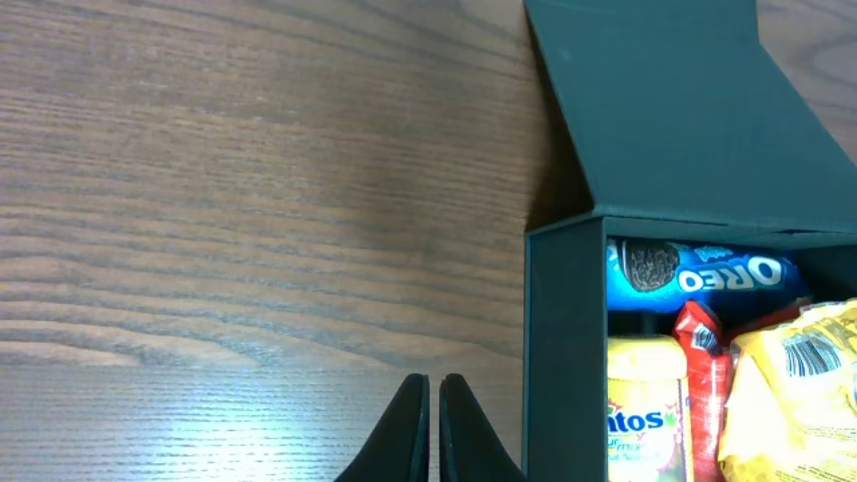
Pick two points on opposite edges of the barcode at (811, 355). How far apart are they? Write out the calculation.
Physical size ≈ 1.8 cm
Opposite edges: (809, 337), (815, 374)
Size in pixels = √((815 − 809)² + (374 − 337)²) = 37 px
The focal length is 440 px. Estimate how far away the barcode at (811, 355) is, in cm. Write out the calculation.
Distance = focal length × physical size / size in pixels = 440 × 1.8 / 37 = 21.4 cm
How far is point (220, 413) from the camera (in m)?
0.24
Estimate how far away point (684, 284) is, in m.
0.25
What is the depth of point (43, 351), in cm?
22.1
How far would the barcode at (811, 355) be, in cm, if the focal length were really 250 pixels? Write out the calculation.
Distance = focal length × physical size / size in pixels = 250 × 1.8 / 37 = 12.2 cm
